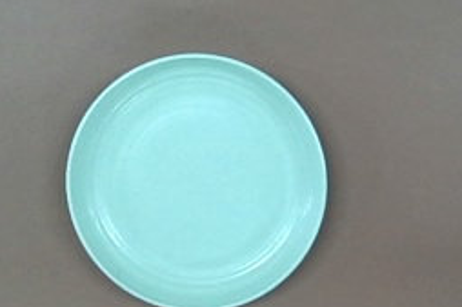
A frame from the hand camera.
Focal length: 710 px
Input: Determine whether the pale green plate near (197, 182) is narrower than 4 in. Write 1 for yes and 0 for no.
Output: 0
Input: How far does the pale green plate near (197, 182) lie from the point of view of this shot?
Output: 22.0 in
